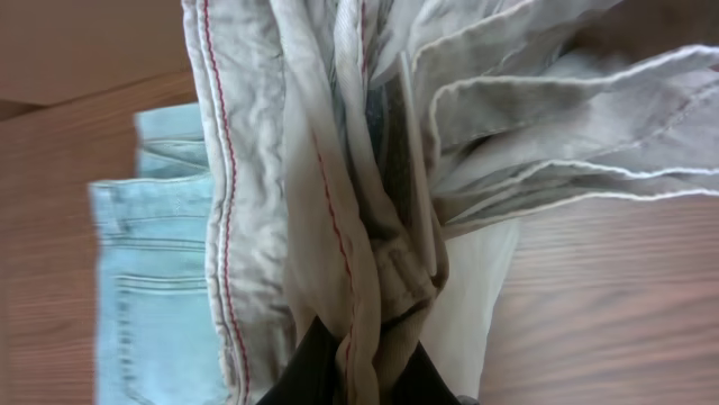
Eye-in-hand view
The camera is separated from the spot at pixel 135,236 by 0.337 metres.
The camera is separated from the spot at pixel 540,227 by 0.282 metres.
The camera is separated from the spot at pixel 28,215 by 0.437 metres.
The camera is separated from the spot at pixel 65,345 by 0.414 metres.
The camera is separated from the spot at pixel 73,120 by 0.421 metres.
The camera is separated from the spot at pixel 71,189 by 0.419 metres.
